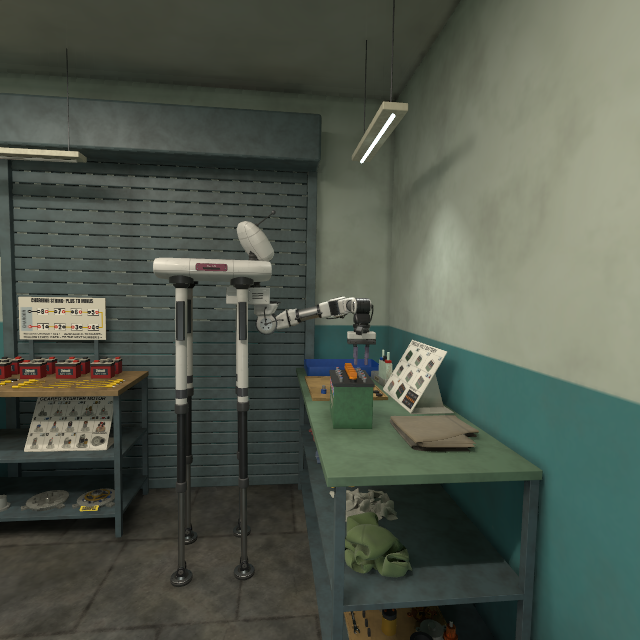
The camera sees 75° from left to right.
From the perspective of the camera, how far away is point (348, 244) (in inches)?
109.59

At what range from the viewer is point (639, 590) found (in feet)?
2.934

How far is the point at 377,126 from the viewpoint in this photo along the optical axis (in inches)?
68.16

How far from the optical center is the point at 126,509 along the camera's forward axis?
248.4 centimetres

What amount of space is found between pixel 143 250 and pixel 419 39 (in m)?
1.963

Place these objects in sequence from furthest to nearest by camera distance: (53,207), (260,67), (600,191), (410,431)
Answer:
(53,207)
(260,67)
(410,431)
(600,191)

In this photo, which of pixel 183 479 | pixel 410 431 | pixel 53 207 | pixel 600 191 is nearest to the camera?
pixel 600 191

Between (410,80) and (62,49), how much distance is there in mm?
1938

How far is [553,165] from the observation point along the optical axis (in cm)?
118.6

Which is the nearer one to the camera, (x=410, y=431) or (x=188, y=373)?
(x=410, y=431)

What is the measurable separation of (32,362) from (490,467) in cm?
245.3

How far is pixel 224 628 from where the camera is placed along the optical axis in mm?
1627

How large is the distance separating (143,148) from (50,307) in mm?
1121

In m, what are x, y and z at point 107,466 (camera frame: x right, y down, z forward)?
(-1.383, 0.954, 2.696)

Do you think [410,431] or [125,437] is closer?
[410,431]

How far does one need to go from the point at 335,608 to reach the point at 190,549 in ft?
4.032

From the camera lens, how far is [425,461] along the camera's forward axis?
125.6 centimetres

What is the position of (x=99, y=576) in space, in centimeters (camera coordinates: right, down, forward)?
(-101.4, 118.0, 190.5)

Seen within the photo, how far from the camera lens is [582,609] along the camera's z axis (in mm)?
1057

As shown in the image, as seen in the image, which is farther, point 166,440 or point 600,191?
point 166,440

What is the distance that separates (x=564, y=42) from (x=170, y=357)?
2.475m

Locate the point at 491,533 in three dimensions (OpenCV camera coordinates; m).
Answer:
(0.620, 0.772, 1.498)

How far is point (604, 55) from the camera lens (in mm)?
1006
